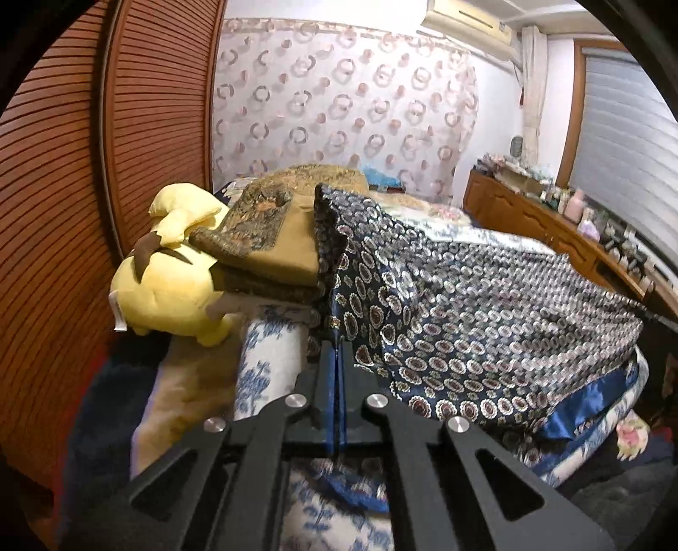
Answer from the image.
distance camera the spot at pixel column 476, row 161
202.7 centimetres.
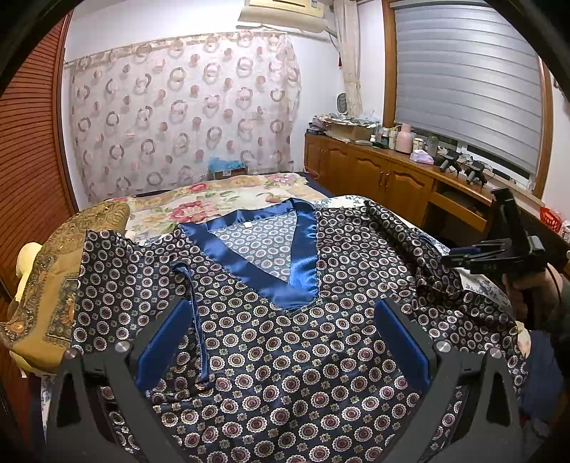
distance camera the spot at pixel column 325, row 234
35.5 centimetres.
